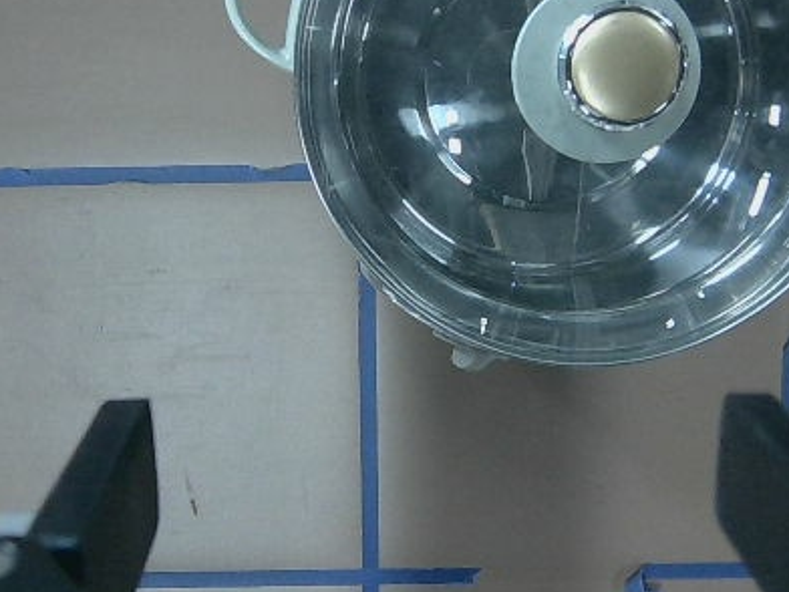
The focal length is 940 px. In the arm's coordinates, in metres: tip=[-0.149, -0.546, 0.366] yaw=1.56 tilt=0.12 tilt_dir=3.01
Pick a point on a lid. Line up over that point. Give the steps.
Lid: pixel (594, 27)
Where the gripper would land: (399, 236)
Error right in the picture: about 0.066 m
Error up in the picture: about 0.081 m
Picture right, in the arm's axes = (cos(yaw), sin(yaw)) = (cos(1.56), sin(1.56)) = (0.011, 1.000)
Picture up, in the arm's axes = (-sin(yaw), cos(yaw)) = (-1.000, 0.011)
Move = error right * picture right + error up * picture up = 0.066 * (0.011, 1.000) + 0.081 * (-1.000, 0.011) = (-0.080, 0.067) m
New position = tip + move = (-0.149, -0.546) + (-0.080, 0.067) = (-0.229, -0.479) m
Length of the move = sqrt((-0.080)^2 + 0.067^2) = 0.104 m
Lined up before moving (within 0.02 m)? 0.104 >= 0.02, so no
